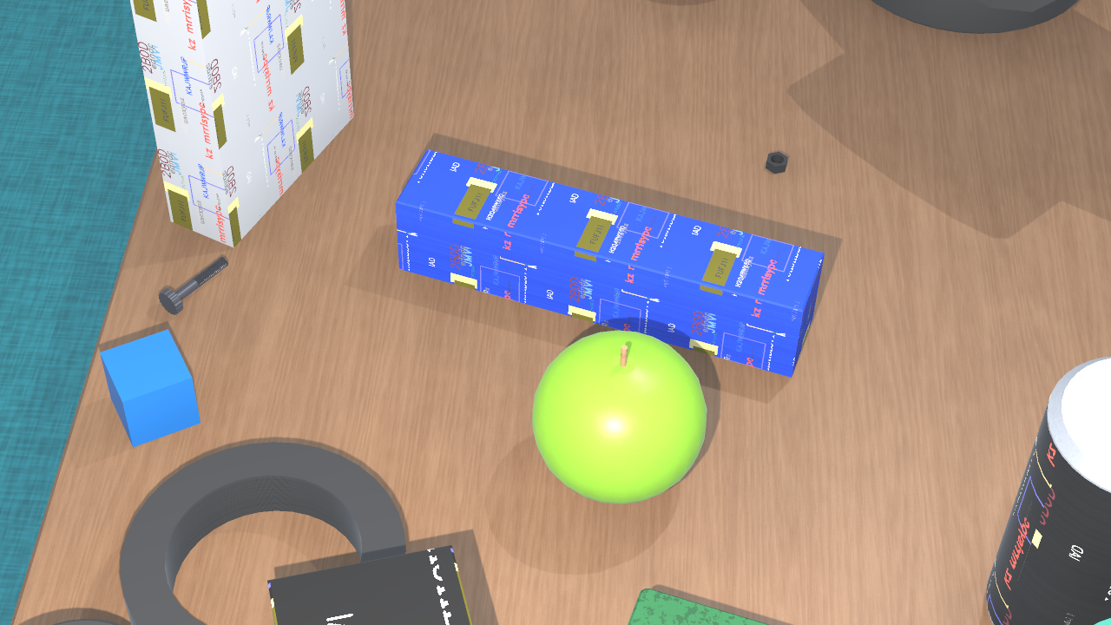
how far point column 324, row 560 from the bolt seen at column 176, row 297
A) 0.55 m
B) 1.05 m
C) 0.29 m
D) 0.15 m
D) 0.15 m
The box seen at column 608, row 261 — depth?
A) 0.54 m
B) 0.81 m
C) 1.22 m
B) 0.81 m
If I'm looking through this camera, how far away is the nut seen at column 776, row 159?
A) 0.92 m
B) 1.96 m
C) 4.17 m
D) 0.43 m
A) 0.92 m
